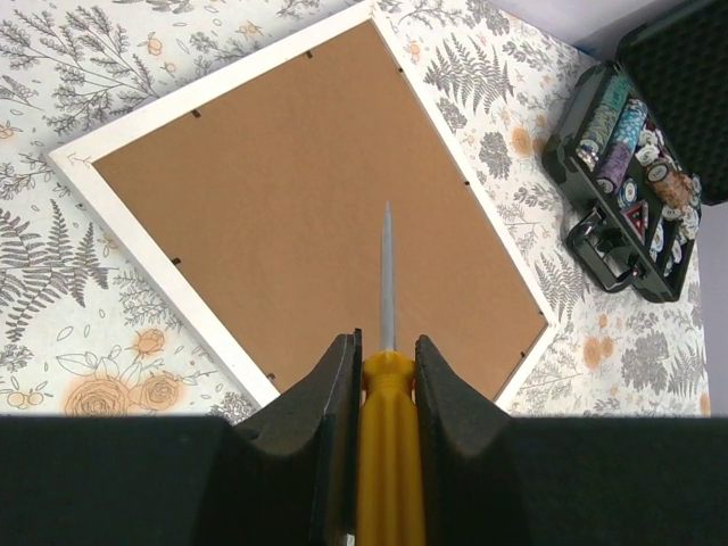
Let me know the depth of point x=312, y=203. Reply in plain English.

In this image, the depth of point x=312, y=203 is roughly 0.45 m.

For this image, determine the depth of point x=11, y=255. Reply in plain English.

Along the camera's viewing axis, point x=11, y=255 is 0.34 m out.

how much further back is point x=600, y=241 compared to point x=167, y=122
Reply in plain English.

Point x=600, y=241 is farther from the camera than point x=167, y=122 by 0.29 m.

